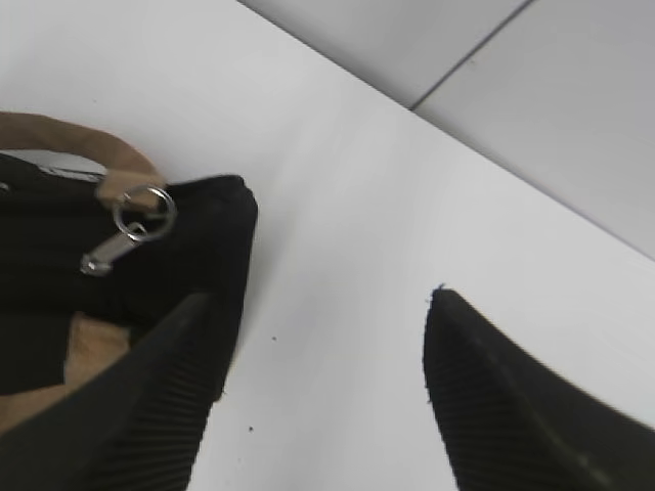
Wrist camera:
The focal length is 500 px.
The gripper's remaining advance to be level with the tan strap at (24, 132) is 0.254 m.
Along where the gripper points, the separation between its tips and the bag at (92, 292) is 0.194 m.
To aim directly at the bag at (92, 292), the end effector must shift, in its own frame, down.
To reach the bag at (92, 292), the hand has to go left.
